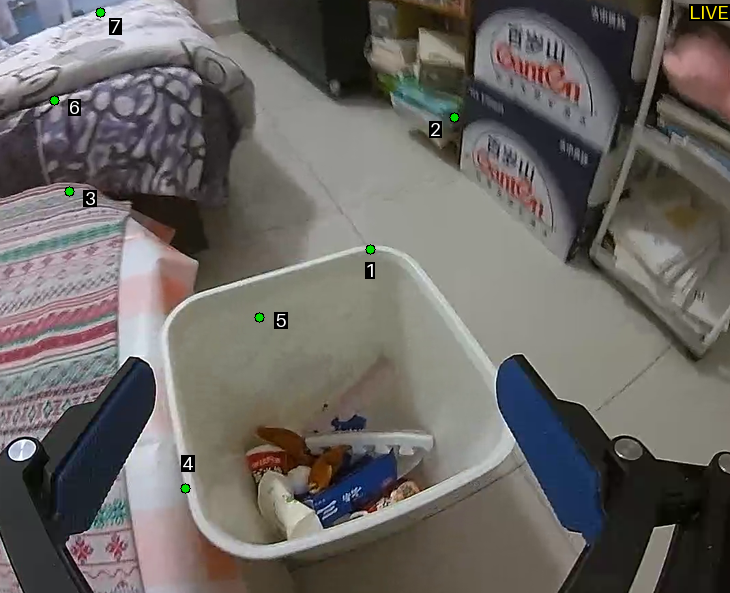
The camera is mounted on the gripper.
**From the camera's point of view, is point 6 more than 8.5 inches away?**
Yes

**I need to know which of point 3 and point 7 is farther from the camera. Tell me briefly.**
As for point 3 and point 7, the farther away is point 7.

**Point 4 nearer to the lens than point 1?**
Yes

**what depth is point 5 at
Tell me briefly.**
Relative to the camera, point 5 sits at a depth of 14.8 inches.

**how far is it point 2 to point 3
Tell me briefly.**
The distance separating point 2 and point 3 is roughly 31.6 inches.

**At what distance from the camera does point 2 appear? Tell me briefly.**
The depth of point 2 is 35.3 inches.

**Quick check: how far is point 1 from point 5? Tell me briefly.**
Going straight from point 1 to point 5 covers 4.7 inches.

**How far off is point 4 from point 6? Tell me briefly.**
As the crow flies, point 6 to point 4 is 24.6 inches.

